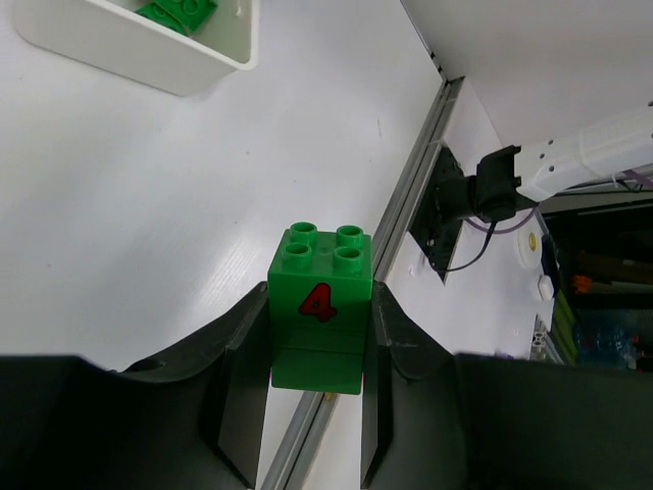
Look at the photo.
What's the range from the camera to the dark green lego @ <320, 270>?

Maybe 0.123 metres.

